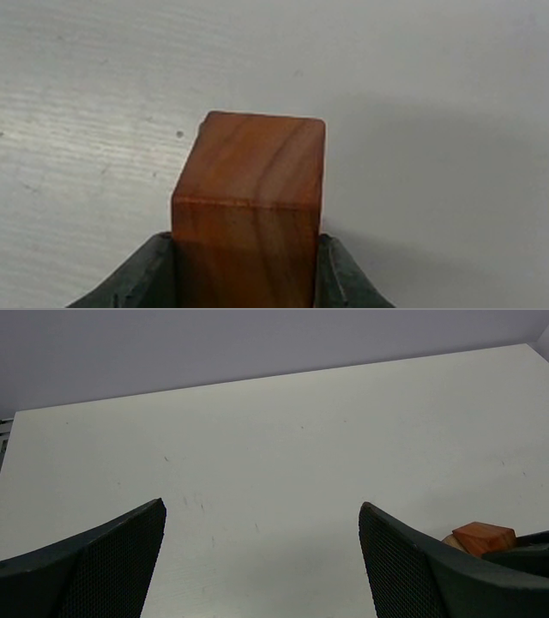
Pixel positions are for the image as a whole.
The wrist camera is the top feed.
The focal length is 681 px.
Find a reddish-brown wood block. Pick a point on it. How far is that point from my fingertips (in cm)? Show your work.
Where the fingertips would meet: at (245, 253), depth ≈ 14.9 cm
Reddish-brown wood block: at (248, 227), depth ≈ 13.6 cm
Forward = object depth - fingertip depth = 13.6 - 14.9 = -1.3 cm
Right of the fingertips ≈ 0.1 cm
Down from the fingertips ≈ -0.7 cm
Total distance = √(forward² + right² + down²) = √((-1.3)² + 0.1² + (-0.7)²) = 1.5 cm
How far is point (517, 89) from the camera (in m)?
0.33
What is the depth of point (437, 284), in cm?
31.3
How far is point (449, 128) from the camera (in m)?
0.32
